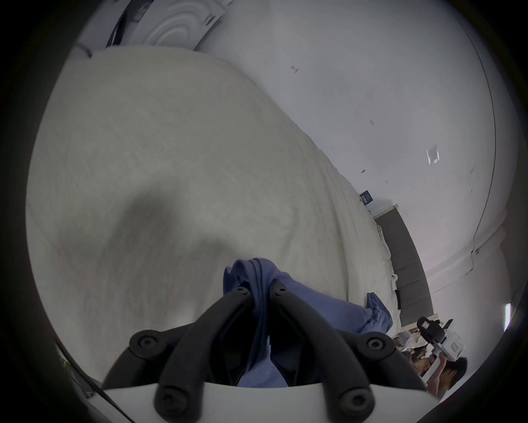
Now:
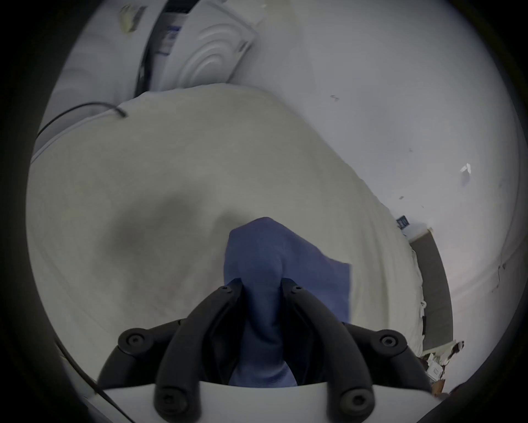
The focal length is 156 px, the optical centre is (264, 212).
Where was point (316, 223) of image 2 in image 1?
[231, 135]
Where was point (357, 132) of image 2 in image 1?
[312, 102]
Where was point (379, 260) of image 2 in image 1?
[331, 209]
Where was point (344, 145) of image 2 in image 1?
[299, 114]
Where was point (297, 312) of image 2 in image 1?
on the gripper
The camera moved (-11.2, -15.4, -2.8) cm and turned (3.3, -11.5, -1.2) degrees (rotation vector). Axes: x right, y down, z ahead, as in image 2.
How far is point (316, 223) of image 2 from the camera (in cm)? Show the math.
In image 1: (231, 135)
Lens distortion: too large to triangulate
Depth by eye ≈ 31.3 cm
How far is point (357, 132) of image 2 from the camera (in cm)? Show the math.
In image 1: (312, 102)
Lens distortion: too large to triangulate
Depth by eye ≈ 84.4 cm
